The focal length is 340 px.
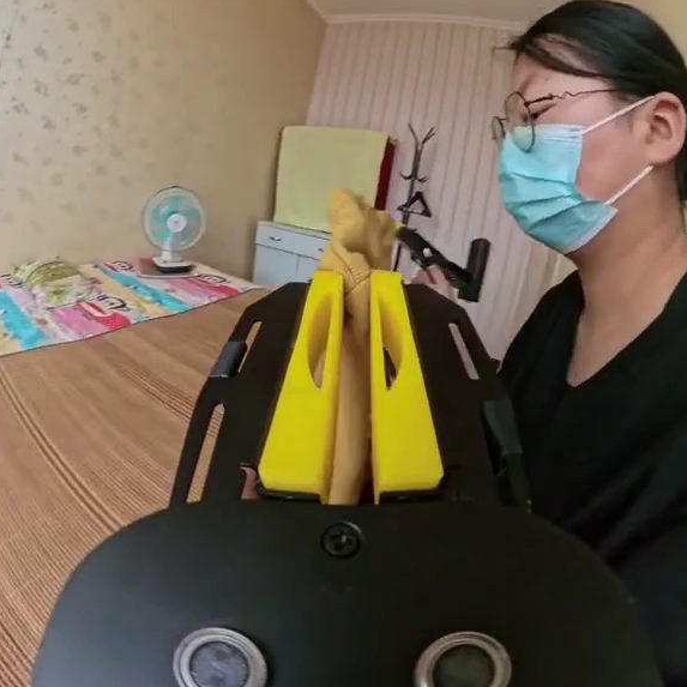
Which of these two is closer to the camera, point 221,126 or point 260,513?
point 260,513

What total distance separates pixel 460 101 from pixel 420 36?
2.923 ft

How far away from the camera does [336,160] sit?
2.750 m

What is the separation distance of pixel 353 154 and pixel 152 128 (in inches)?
67.05

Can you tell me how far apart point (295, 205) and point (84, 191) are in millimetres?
1900

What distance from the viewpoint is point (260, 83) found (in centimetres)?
239.6

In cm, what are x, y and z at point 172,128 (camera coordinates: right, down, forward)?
(-125.1, -144.6, 188.9)

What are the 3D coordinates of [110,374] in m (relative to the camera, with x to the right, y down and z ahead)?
(-0.707, 0.123, 0.907)

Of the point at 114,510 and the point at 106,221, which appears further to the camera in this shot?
the point at 106,221

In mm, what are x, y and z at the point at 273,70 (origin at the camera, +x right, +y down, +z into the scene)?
(-705, -2517, 2452)

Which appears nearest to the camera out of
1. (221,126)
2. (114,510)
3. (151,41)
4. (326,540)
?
(326,540)

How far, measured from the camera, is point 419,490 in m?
0.067

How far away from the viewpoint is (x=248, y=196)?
9.331ft

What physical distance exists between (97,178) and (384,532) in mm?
2347

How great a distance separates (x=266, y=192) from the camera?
304.6 centimetres

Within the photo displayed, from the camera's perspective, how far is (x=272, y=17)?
2.101 metres

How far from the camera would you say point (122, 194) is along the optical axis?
69.78 inches

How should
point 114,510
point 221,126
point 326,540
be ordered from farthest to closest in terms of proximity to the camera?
point 221,126, point 114,510, point 326,540

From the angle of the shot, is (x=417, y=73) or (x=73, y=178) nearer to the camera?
(x=73, y=178)

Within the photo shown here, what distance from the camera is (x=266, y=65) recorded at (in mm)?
2345

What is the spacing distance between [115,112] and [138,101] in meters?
0.193

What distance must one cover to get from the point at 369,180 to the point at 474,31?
2026mm

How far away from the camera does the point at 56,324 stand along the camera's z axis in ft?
3.527
